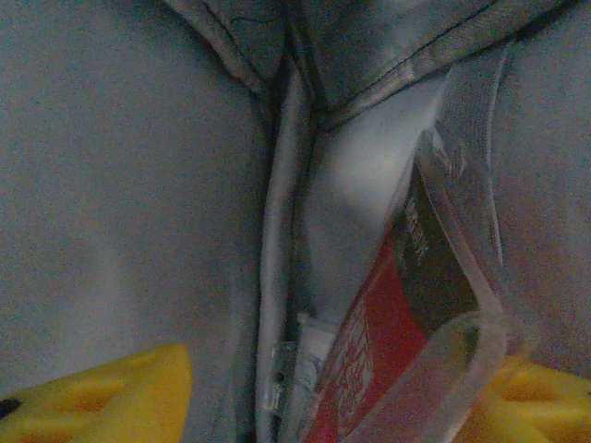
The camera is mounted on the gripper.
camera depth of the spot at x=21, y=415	61 mm
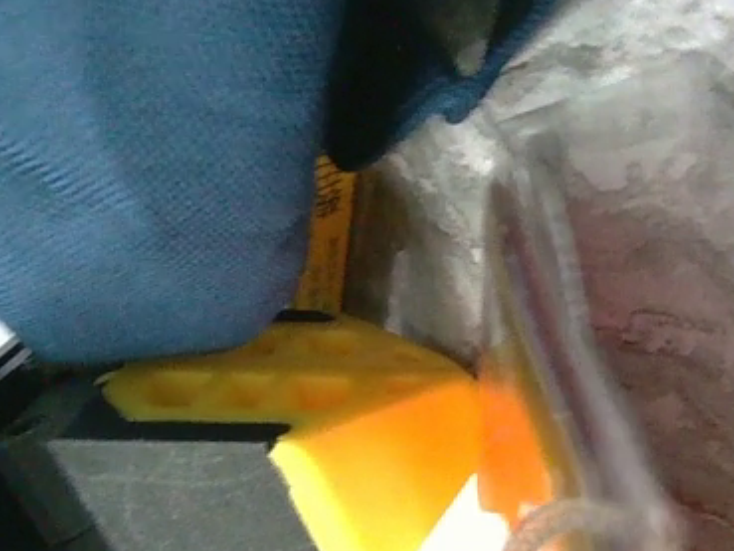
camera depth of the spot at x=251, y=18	67 mm
